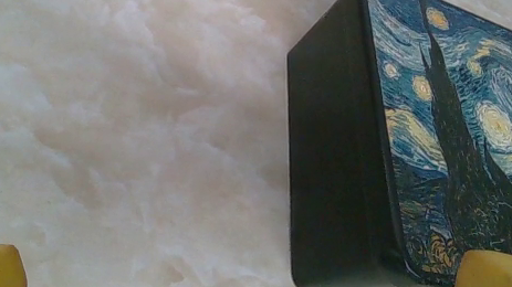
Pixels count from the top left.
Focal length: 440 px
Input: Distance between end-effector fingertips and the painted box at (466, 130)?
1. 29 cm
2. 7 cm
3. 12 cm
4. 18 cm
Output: 4
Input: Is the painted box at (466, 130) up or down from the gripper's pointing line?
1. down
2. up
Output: 1
